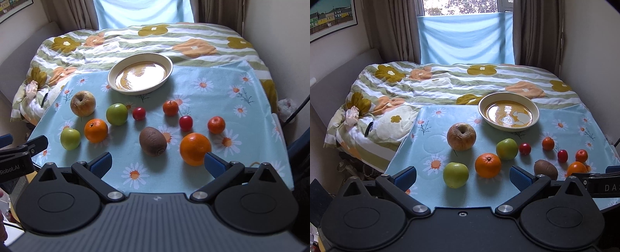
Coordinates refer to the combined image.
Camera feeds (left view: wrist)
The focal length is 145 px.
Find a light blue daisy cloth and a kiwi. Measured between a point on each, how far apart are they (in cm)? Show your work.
Light blue daisy cloth: at (194, 174), depth ≈ 25.6 cm
Kiwi: at (152, 141), depth ≈ 27.3 cm
Offset in the image plane ≈ 10.2 cm
Depth offset = 27.3 − 25.6 = 1.7 cm
Distance = √(offset in the image plane² + depth offset²) = √(10.2² + 1.7²) = 10.3 cm
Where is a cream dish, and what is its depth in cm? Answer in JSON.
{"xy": [170, 64], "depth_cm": 41.2}
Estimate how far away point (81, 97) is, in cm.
35.0
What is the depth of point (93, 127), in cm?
30.2
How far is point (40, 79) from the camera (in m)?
0.870
